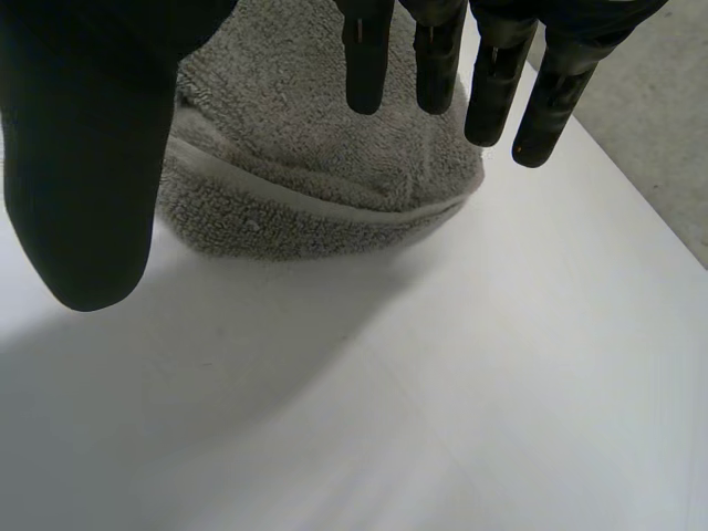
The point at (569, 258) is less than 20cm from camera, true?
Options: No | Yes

No

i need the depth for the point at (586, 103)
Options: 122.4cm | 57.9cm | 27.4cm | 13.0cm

57.9cm

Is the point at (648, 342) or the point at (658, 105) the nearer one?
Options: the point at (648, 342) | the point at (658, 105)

the point at (648, 342)

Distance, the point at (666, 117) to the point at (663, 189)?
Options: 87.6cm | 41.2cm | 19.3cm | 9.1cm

9.1cm

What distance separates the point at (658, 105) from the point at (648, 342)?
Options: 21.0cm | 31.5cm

31.5cm

